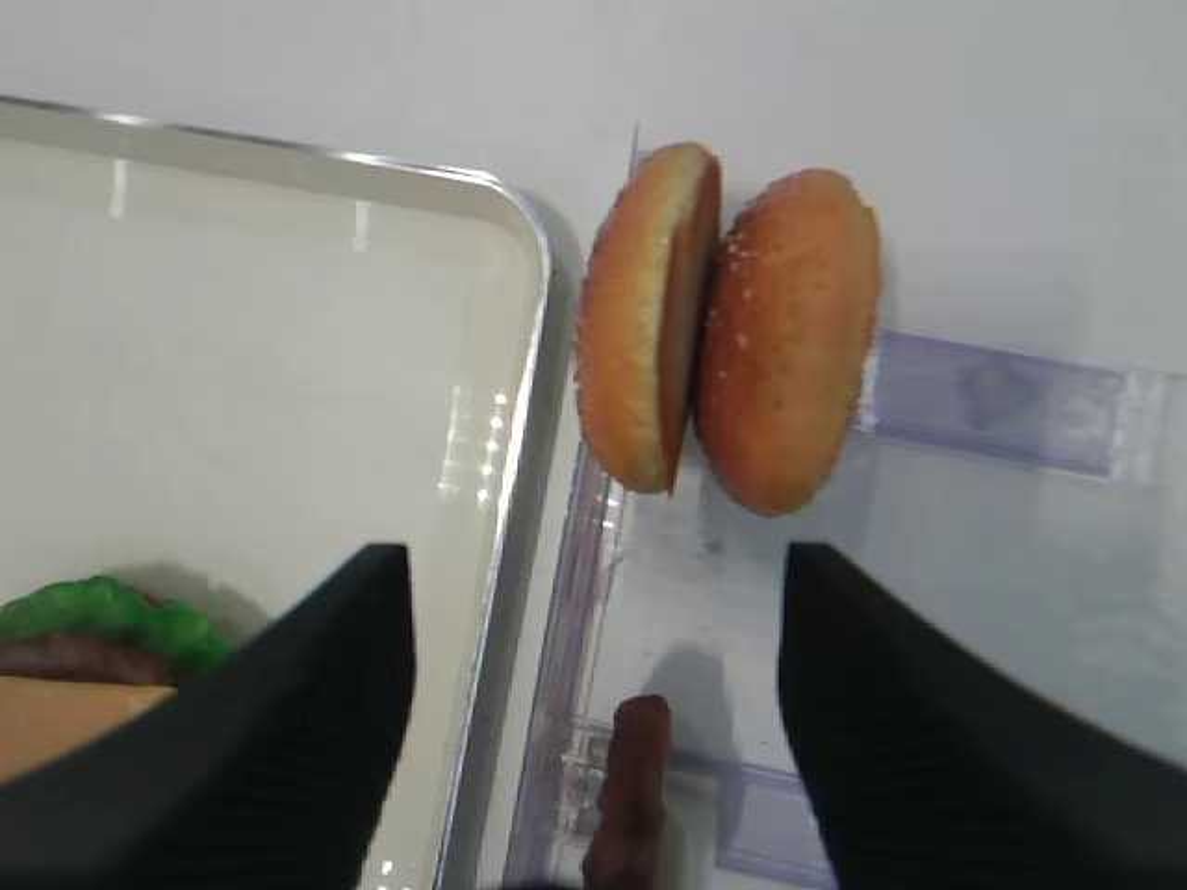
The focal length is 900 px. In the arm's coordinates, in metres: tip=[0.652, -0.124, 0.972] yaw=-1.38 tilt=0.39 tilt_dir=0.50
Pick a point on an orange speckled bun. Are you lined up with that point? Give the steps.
Orange speckled bun: at (798, 282)
Spot straight below the gripper: (658, 489)
Gap right in the picture ≈ 0.036 m
Gap up in the picture ≈ 0.055 m
Picture right, in the arm's axes = (cos(yaw), sin(yaw)) = (cos(-1.38), sin(-1.38)) = (0.190, -0.982)
Picture up, in the arm's axes = (-sin(yaw), cos(yaw)) = (0.982, 0.190)
Move = gap right · picture right + gap up · picture up = 0.036 · (0.190, -0.982) + 0.055 · (0.982, 0.190) = (0.061, -0.025) m
Goal = tip + move = (0.652, -0.124) + (0.061, -0.025) = (0.713, -0.149) m
Length of the move = √(0.061² + (-0.025)²) = 0.066 m
Lined up (within 0.02 m)? 0.066 ≥ 0.02, so no
